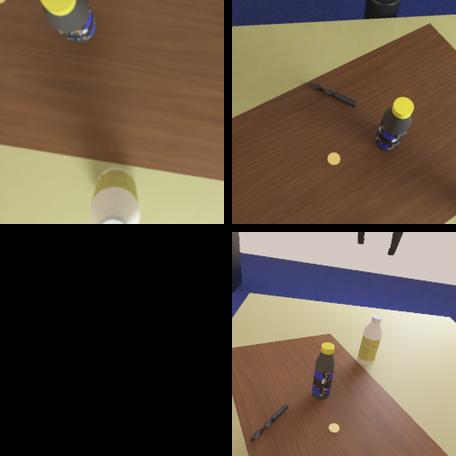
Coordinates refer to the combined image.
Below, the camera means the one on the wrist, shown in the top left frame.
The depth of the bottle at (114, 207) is 0.334 meters.
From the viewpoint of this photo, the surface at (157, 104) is 0.456 meters away.
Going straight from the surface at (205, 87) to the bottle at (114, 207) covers 0.216 meters.
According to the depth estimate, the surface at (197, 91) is 0.453 meters from the camera.
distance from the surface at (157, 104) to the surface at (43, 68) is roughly 0.162 meters
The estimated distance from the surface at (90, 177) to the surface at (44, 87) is 0.140 meters.
